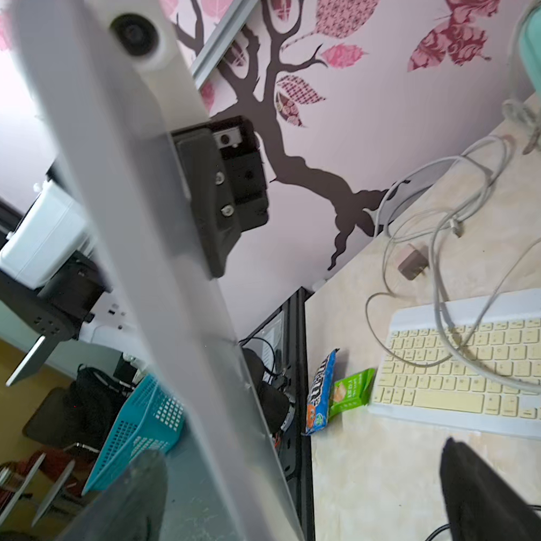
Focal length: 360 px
The forward offset of the wireless keyboard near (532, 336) from the gripper's fingertips along the approach axis is 237 millimeters.
Measured sideways from the fingers, the position of the wireless keyboard is 236 millimeters right.
